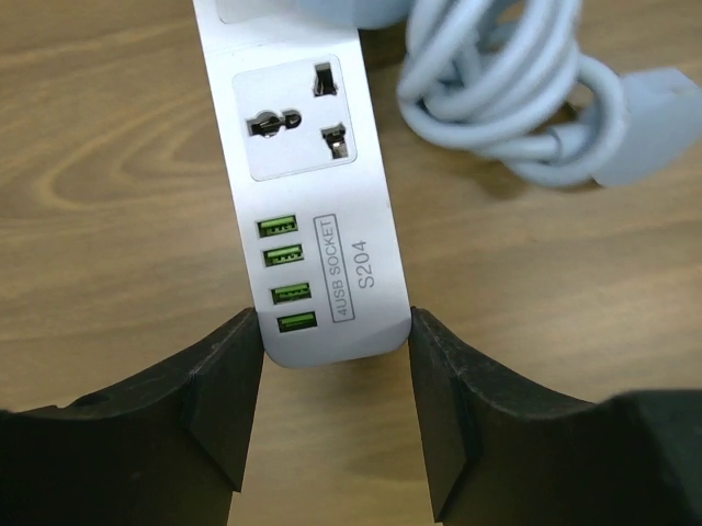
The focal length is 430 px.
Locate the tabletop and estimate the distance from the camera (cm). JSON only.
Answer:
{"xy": [100, 218], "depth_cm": 18.1}

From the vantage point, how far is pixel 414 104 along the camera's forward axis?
13.8cm

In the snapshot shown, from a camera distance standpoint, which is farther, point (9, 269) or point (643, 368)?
point (9, 269)

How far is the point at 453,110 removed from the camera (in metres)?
0.129

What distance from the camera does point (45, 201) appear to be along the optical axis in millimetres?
183

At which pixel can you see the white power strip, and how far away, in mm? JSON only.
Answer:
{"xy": [301, 185], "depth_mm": 132}

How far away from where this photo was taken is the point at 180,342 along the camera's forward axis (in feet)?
0.605

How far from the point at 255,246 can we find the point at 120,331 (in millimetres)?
94

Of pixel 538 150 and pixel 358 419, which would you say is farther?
pixel 358 419

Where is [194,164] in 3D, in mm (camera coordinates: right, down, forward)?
(-65, -42, 174)

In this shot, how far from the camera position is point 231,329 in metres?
0.120

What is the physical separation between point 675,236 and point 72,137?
0.793ft

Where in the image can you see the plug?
(649, 117)

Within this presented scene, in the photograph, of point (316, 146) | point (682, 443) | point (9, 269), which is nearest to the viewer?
point (682, 443)

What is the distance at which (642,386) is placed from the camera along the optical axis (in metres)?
0.166

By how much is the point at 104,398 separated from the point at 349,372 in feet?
0.372

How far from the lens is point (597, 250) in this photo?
161mm

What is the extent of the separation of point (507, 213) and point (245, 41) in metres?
0.109

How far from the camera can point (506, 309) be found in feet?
0.551

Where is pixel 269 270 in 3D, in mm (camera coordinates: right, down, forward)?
(-27, 0, 136)
